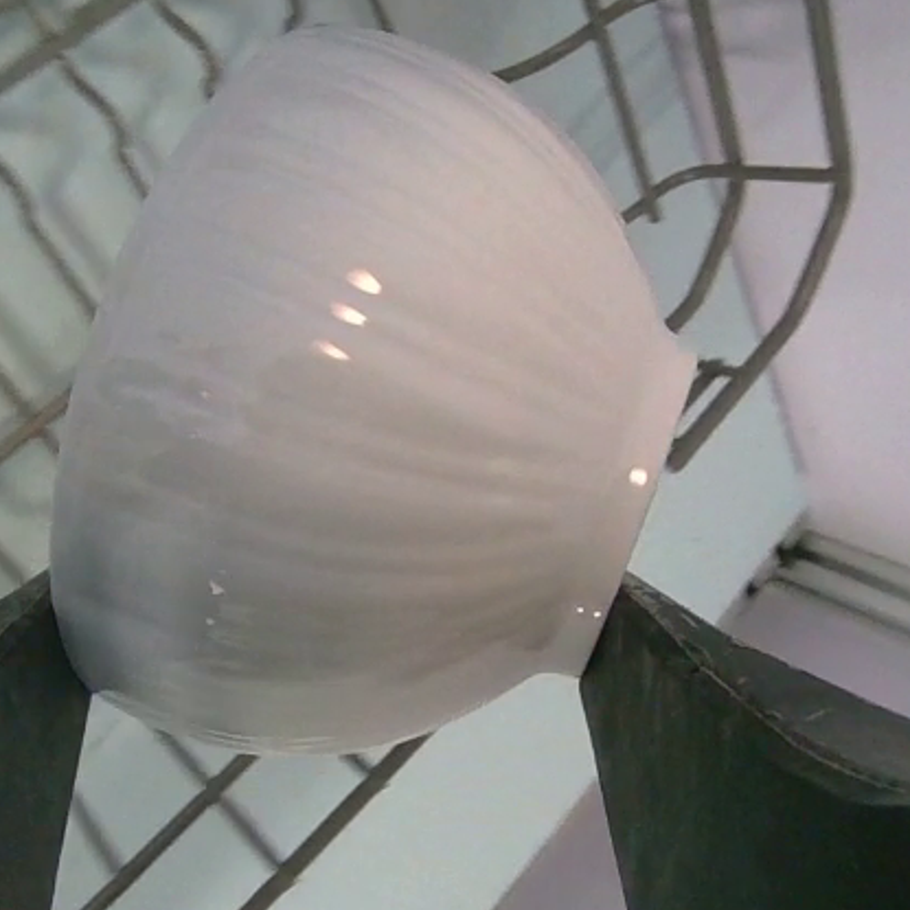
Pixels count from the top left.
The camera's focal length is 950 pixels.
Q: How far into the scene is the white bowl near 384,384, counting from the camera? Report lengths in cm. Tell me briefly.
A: The camera sees the white bowl near 384,384 at a depth of 10.3 cm.
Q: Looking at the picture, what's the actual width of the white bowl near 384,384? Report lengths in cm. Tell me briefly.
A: The white bowl near 384,384 is approximately 7.1 cm in width.
